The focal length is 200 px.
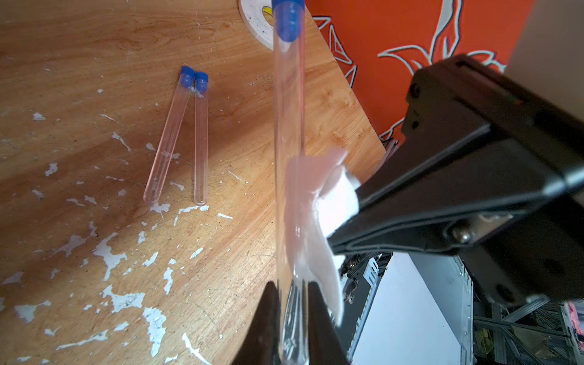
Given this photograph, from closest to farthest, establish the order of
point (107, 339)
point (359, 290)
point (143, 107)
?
point (107, 339) < point (143, 107) < point (359, 290)

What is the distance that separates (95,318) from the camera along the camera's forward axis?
0.542 feet

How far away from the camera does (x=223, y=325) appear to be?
21.9cm

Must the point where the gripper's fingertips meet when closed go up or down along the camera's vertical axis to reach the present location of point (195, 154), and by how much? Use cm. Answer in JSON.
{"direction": "up", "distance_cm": 7.5}

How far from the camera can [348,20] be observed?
1.745 ft

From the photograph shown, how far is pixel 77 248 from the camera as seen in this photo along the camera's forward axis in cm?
16.9

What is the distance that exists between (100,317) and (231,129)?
0.718 feet

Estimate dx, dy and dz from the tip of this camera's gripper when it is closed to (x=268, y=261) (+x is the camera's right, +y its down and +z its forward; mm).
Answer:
(-36, 54, 174)

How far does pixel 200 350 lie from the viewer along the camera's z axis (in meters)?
0.202

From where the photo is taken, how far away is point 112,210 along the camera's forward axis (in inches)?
7.40

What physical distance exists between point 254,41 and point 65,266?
366mm

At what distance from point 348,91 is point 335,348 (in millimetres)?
531

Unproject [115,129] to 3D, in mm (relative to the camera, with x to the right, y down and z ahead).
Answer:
(-180, -44, 204)

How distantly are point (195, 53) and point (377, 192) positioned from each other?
307 mm

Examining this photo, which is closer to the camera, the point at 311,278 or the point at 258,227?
the point at 311,278

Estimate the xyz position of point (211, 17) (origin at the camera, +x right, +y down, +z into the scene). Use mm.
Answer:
(-129, -228, 311)

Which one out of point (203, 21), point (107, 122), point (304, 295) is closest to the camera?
point (304, 295)

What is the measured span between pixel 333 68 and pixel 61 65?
1.512 ft

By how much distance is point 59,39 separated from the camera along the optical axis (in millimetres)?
195

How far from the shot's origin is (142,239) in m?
0.196

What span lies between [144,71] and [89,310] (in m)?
0.225

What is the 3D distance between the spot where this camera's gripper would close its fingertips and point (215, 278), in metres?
0.168

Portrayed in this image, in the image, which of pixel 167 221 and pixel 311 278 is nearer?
pixel 311 278

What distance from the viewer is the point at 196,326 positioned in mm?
205

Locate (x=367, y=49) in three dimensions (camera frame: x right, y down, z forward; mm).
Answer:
(191, -314, 541)

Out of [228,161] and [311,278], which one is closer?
[311,278]

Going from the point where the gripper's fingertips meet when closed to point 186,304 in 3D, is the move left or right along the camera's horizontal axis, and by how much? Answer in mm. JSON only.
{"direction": "left", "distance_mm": 110}
